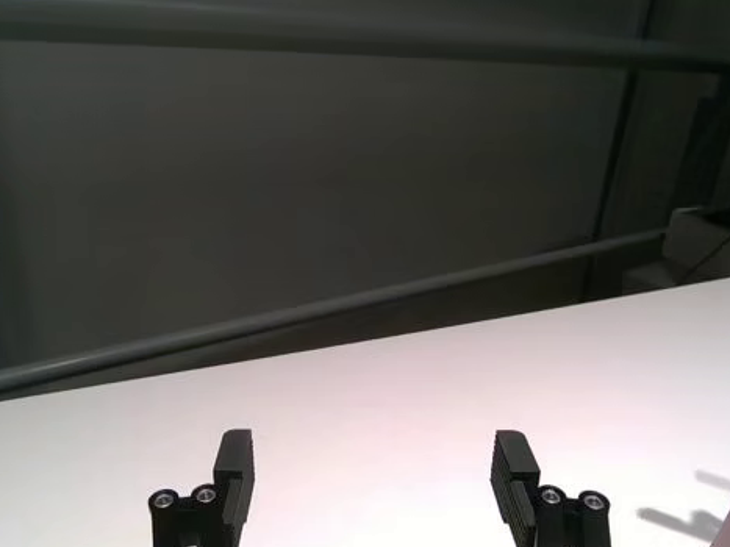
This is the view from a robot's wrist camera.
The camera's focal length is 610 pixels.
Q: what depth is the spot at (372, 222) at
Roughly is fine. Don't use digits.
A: One thousand seventy-six millimetres.
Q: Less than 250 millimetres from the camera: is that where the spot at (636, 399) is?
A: Nope.
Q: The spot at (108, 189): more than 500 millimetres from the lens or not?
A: Yep.
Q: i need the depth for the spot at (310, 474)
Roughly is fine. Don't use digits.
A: Three hundred thirty-nine millimetres.
